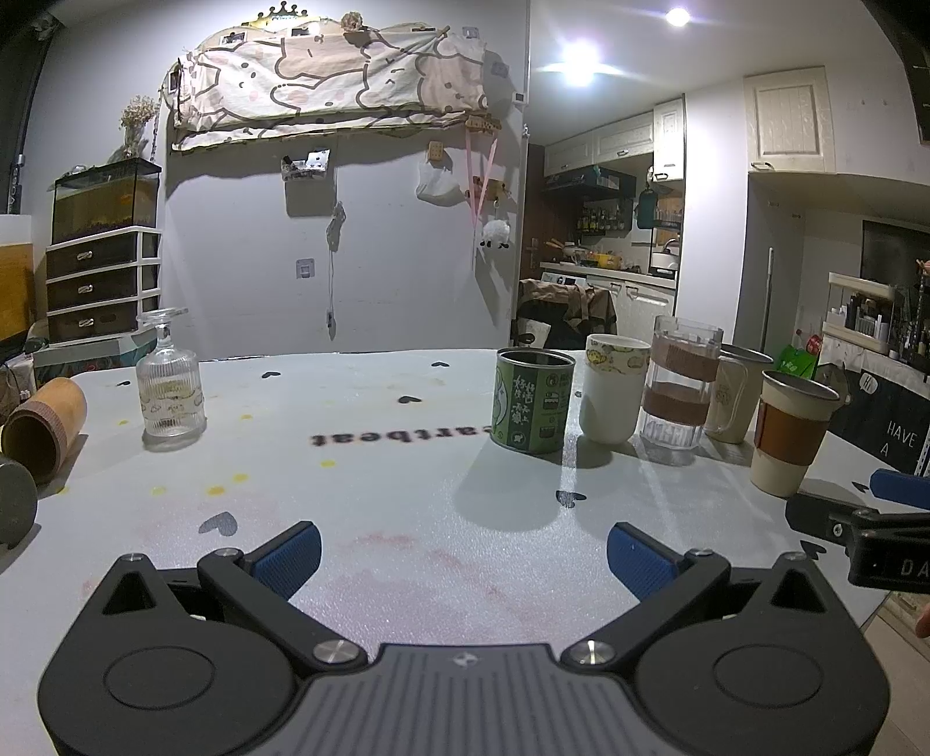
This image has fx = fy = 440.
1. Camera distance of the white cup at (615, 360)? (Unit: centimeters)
37.3 centimeters.
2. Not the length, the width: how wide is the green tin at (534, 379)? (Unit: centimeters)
6.8 centimeters.
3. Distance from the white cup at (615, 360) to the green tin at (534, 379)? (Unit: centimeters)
8.0 centimeters.
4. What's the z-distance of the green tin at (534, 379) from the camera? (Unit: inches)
14.3 inches.
